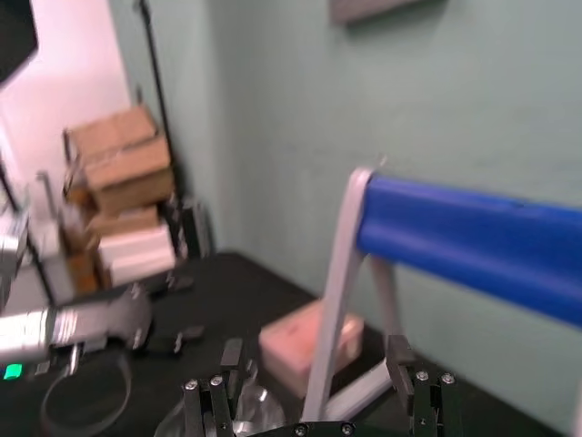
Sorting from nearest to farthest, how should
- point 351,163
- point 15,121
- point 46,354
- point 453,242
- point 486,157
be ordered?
point 453,242 < point 46,354 < point 486,157 < point 351,163 < point 15,121

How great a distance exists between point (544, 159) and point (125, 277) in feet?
5.340

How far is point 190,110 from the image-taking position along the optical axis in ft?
5.129

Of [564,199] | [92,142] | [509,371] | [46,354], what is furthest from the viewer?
[92,142]

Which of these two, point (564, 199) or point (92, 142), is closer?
point (564, 199)

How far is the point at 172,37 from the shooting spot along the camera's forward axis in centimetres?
150.7

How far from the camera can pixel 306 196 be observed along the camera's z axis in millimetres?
1051

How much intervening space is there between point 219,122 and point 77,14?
1.467 meters

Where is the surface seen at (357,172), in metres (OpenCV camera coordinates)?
(0.059, -0.048, 0.332)

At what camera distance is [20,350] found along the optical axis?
34.2 centimetres

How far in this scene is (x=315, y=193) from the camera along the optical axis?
1015mm

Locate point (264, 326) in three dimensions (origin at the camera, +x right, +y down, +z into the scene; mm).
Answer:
(-48, 162, 570)

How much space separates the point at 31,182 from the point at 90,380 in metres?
2.195

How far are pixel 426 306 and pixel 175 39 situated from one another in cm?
141.1

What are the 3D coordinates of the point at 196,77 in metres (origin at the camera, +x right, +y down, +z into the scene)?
(-0.390, -0.584, 1.423)

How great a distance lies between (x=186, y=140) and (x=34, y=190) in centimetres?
121.0

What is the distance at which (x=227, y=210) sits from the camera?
5.036ft

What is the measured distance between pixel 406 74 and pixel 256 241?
2.869 ft

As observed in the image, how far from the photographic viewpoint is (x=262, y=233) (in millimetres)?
1341

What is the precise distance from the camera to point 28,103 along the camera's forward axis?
81.19 inches

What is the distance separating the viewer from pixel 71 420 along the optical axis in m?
0.423

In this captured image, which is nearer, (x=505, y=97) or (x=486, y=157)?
(x=505, y=97)
